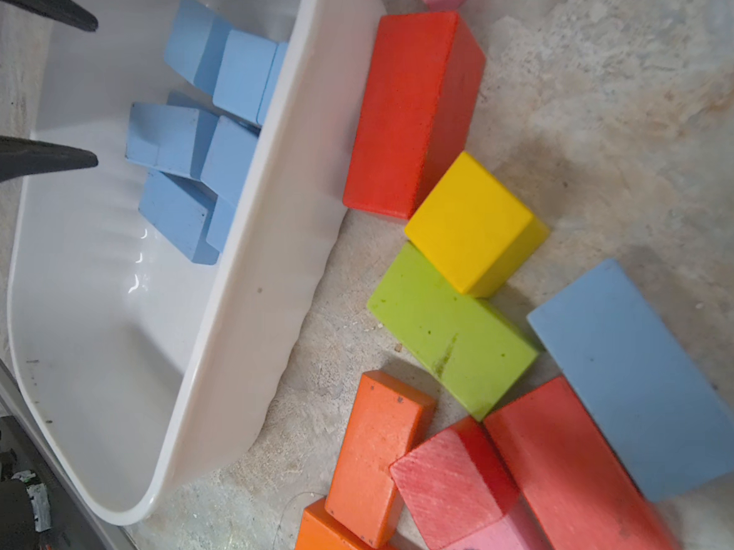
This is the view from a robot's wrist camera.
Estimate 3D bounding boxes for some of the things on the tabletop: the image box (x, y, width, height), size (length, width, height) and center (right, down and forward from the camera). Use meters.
- yellow block: [405, 153, 144, 145], [0.033, 0.030, 0.030], [0.039, -0.011, 0.145] m

